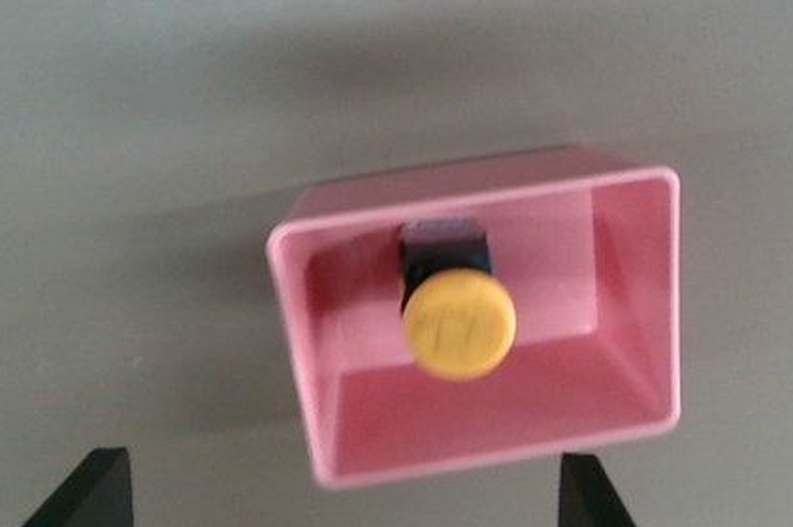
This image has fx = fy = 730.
Vertical direction of the yellow button from the pink bin at 581,223 in the frame: down
The sideways direction that takes the gripper away from the yellow button is left.
Moving the yellow button over to the pink bin at 581,223 requires a horizontal shift in the frame to the right.
